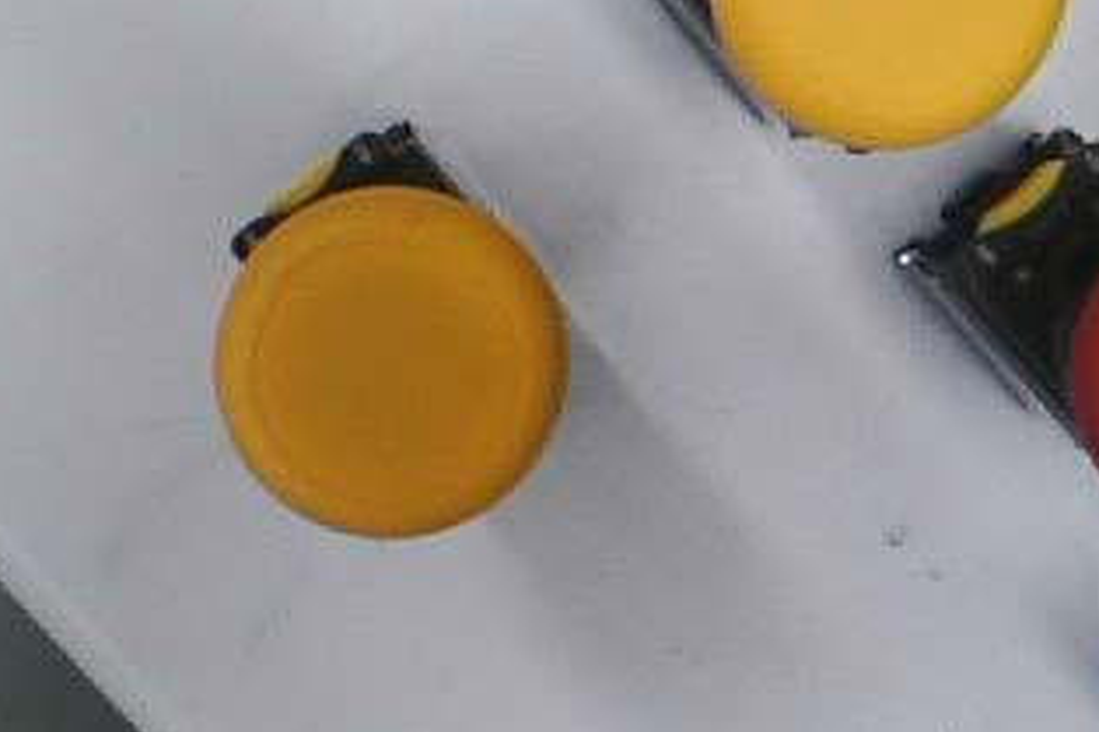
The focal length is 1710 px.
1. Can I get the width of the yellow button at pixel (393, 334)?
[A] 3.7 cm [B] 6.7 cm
A
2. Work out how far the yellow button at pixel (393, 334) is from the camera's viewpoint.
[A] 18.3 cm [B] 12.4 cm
A
